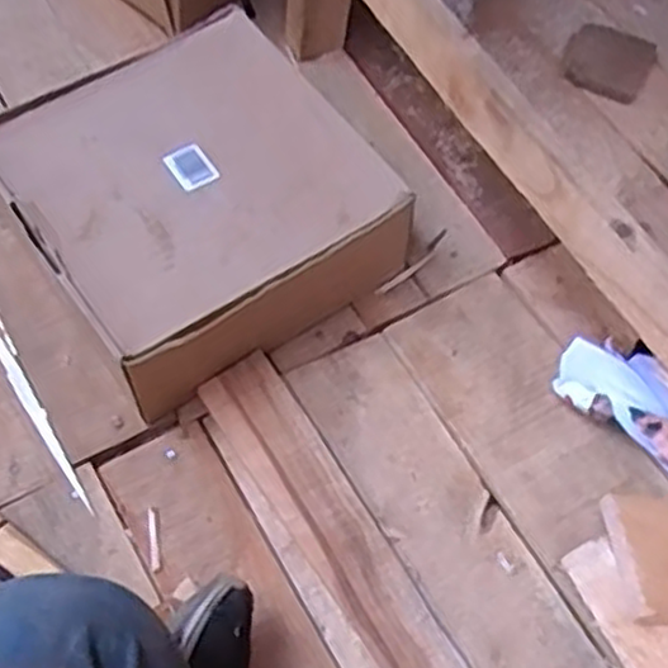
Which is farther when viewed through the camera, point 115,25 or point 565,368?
point 115,25

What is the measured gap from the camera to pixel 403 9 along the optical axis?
0.671m

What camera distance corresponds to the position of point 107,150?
73.2cm

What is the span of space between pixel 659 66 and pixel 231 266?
1.607ft

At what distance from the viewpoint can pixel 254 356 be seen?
720 mm

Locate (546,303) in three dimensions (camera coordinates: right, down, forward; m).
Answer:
(0.180, -0.025, 0.770)

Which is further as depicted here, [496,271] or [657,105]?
[657,105]

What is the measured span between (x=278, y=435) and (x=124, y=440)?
119 mm

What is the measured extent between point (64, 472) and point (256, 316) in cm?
19.0

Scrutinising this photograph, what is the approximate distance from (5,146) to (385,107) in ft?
1.113

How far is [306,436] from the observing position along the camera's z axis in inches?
26.97

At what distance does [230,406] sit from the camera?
70.7 centimetres

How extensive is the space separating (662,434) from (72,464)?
1.459 feet

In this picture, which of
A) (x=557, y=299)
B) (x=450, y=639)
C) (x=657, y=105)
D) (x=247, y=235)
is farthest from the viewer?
(x=657, y=105)

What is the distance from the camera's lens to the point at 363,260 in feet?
2.353

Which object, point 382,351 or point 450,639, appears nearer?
point 450,639

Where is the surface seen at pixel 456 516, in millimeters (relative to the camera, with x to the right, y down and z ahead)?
(93, 138, 673)

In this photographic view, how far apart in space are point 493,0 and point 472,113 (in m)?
0.363

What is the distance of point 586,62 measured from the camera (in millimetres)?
888

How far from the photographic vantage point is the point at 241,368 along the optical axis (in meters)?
0.720

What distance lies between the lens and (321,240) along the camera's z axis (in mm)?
677

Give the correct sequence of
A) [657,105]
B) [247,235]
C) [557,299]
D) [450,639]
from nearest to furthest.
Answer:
[450,639] → [247,235] → [557,299] → [657,105]

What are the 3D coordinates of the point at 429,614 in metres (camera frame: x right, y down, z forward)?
(0.067, 0.198, 0.628)
